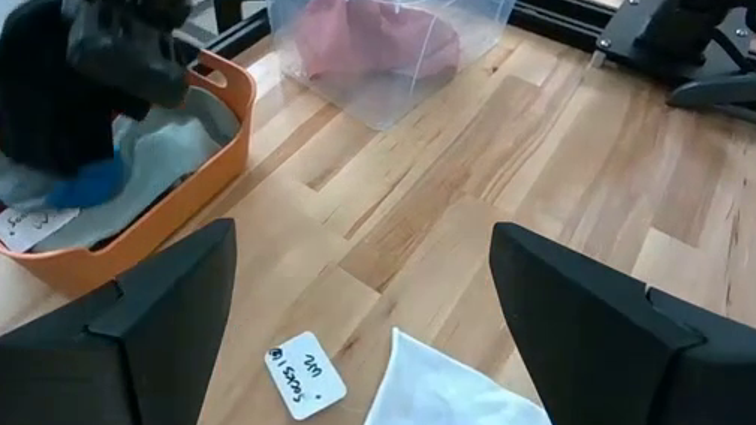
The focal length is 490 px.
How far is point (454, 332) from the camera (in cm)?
31.7
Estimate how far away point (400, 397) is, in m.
0.28
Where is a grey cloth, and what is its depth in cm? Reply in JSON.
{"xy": [162, 156], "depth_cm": 34.6}
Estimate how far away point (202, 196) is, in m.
0.37
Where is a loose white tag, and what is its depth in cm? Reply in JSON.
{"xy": [306, 377], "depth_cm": 29.5}
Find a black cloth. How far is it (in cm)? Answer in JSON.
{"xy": [39, 105], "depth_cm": 29.7}
